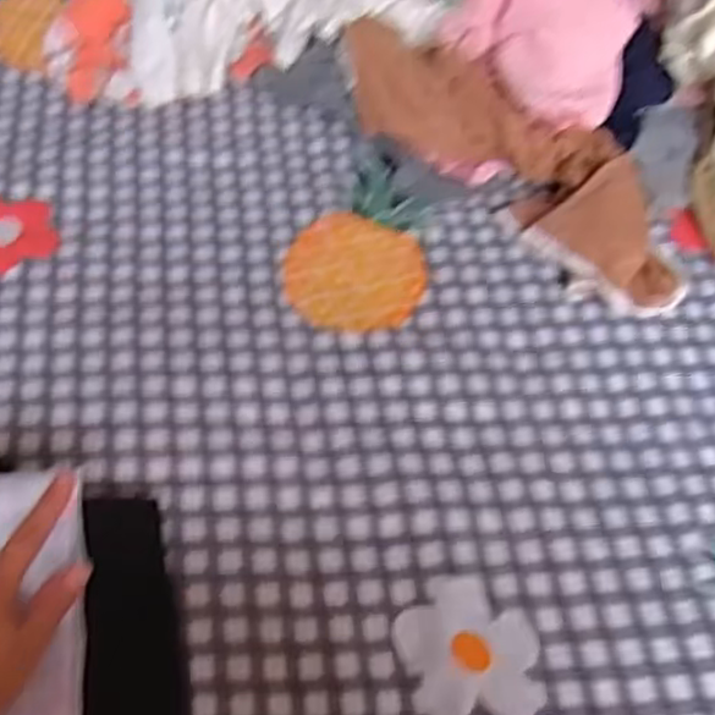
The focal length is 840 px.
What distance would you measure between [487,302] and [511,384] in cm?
8.5

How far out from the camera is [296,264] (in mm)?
713

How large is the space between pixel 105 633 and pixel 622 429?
0.403 metres

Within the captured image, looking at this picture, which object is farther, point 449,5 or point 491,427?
point 449,5

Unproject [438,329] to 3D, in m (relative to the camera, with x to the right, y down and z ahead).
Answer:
(0.063, -0.021, 0.689)

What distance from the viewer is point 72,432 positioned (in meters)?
0.584

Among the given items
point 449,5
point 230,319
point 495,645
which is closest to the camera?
point 495,645

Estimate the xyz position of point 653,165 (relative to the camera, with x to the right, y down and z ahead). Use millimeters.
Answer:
(274, -178, 833)

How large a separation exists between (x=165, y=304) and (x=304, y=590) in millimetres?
260

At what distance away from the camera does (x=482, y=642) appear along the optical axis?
1.744 feet

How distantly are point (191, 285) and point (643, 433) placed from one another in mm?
370

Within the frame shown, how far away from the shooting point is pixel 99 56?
81.3 centimetres

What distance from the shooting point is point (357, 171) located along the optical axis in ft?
2.586

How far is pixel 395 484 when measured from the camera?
590mm

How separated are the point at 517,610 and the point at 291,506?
16.3 centimetres

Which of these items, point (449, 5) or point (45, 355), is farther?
point (449, 5)

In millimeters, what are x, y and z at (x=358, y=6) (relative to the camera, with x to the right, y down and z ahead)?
(-2, -316, 784)

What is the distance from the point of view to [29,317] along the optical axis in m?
0.642

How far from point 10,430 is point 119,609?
0.162 metres

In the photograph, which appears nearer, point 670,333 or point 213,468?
point 213,468

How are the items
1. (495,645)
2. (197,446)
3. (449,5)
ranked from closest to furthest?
(495,645) < (197,446) < (449,5)

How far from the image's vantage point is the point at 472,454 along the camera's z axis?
24.26 inches

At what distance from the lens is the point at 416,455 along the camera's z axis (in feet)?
1.988
